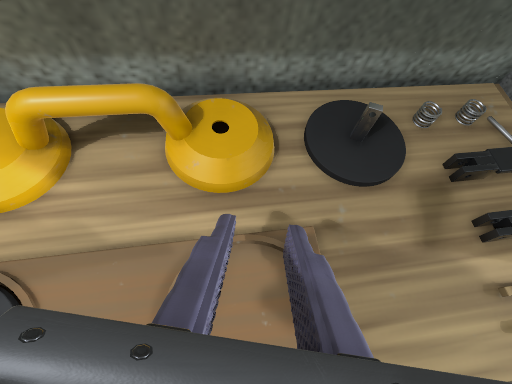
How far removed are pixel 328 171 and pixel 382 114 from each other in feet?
0.364

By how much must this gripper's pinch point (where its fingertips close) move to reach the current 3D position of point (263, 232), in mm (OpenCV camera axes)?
(4, 5, 48)

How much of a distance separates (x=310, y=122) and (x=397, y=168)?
0.349ft

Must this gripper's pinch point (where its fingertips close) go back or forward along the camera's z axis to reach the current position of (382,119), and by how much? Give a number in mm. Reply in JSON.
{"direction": "forward", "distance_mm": 139}

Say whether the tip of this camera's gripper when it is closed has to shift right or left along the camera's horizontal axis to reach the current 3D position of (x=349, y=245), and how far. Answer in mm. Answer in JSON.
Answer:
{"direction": "right", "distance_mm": 87}

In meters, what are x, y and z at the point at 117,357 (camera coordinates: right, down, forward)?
(-0.029, 0.035, 0.062)

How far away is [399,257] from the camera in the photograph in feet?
0.913

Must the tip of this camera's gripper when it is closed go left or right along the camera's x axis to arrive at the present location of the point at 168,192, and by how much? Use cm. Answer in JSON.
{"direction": "left", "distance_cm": 8.9}

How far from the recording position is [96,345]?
0.210 ft

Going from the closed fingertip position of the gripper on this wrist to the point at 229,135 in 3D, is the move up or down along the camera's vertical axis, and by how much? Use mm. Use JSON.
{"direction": "up", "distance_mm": 86}

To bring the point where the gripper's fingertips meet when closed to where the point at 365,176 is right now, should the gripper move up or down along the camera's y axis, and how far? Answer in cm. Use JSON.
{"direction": "up", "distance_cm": 4.7}

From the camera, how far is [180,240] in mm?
266

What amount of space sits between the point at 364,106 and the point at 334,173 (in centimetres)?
10.8

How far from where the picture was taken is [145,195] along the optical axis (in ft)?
0.928

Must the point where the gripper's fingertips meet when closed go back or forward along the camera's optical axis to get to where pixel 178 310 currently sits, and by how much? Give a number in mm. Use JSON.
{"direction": "back", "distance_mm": 110}

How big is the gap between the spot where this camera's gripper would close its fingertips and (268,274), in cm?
4.9

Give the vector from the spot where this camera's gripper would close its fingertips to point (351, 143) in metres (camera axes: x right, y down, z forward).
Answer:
(0.103, -0.084, 0.118)

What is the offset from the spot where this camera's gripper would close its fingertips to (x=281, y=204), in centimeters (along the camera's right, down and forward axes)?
(2.3, -1.8, 8.6)

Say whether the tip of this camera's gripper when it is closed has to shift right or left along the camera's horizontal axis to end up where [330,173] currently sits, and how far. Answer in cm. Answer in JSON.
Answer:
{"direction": "right", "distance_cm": 7.6}

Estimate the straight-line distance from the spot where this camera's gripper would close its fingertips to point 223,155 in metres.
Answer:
0.102
